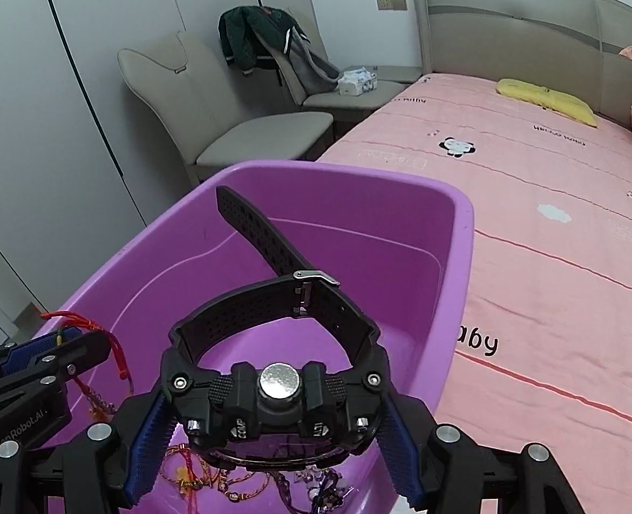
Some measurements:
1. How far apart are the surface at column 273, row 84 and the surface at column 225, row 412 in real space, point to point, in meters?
1.781
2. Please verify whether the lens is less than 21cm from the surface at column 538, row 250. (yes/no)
No.
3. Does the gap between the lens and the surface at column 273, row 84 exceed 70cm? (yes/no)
Yes.
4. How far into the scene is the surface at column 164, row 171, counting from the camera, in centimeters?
117.8
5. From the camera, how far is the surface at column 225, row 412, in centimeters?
8.4
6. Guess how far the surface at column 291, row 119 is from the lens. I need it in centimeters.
112.5
